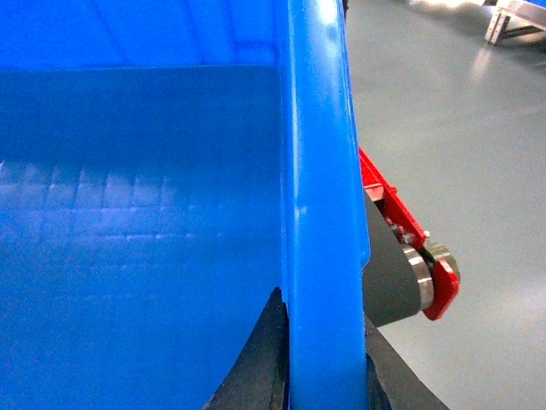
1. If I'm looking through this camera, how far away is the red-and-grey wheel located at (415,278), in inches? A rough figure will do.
16 inches
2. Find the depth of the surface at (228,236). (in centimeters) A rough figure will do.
24 centimeters
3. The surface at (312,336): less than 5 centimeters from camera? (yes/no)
no
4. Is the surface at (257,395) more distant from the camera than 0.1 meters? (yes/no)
no
